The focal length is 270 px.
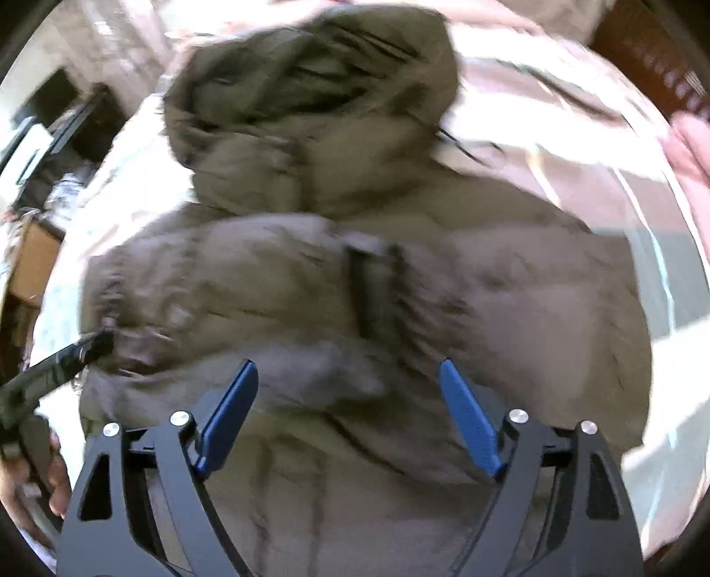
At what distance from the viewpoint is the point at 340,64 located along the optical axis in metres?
0.213

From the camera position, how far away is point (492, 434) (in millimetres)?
63

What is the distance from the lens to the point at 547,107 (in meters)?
0.380

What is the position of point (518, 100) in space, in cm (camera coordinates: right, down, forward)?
(35.5, -39.9, 39.2)

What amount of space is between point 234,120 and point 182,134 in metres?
0.064

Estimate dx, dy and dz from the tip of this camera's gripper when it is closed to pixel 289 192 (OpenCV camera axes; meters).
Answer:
(-0.058, -0.124, 0.106)

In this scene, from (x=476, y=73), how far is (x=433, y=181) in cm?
48.4

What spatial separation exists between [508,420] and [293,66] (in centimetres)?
33.3

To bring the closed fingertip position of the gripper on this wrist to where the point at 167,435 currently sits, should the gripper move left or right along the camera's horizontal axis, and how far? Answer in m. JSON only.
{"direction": "left", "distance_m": 0.054}

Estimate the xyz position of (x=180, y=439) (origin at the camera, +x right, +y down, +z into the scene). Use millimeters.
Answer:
(-48, 43, 57)

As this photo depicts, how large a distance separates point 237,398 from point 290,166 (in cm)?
20.9

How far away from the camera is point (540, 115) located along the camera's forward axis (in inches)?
14.67

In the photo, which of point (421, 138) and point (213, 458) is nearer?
point (213, 458)

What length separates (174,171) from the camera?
435 millimetres

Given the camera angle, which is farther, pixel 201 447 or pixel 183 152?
pixel 183 152

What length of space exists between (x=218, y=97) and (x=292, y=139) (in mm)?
121

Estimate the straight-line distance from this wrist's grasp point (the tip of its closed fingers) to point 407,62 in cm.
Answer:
27.2

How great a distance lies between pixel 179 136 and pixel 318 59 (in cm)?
17.8

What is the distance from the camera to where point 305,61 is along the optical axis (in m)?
0.211

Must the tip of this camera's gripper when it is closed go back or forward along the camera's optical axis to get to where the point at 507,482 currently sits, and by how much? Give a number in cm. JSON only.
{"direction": "back", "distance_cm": 8.5}

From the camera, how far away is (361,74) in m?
0.222

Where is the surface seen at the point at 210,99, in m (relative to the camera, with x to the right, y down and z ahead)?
(-0.162, -0.217, 0.226)

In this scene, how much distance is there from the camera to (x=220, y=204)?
24.9cm

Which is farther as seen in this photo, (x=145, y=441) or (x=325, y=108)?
(x=325, y=108)

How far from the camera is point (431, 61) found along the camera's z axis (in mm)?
187
